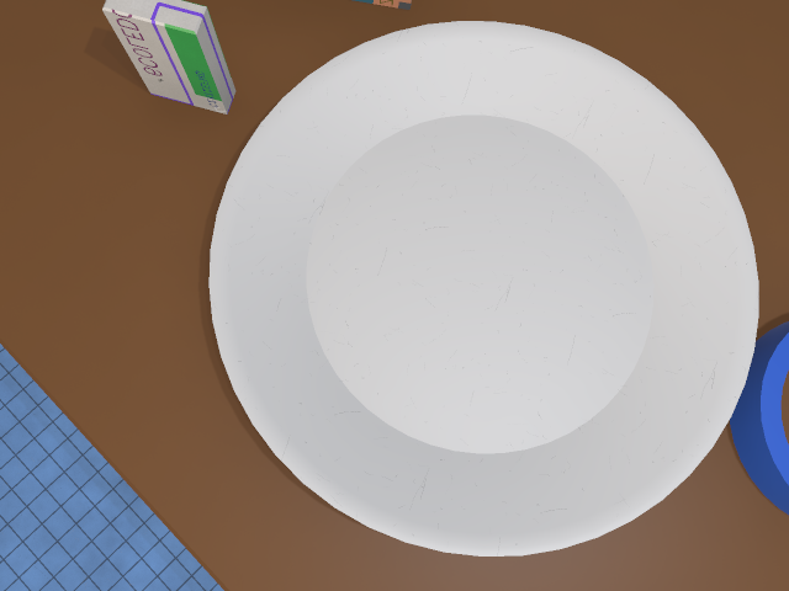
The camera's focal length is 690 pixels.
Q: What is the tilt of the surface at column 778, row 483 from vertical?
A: approx. 1°
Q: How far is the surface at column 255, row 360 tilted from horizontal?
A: approx. 25°
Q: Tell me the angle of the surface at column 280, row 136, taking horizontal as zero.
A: approx. 25°
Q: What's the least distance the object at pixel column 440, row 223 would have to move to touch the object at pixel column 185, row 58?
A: approx. 2cm
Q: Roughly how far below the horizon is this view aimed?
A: approx. 77°
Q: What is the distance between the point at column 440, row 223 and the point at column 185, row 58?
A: approx. 12cm
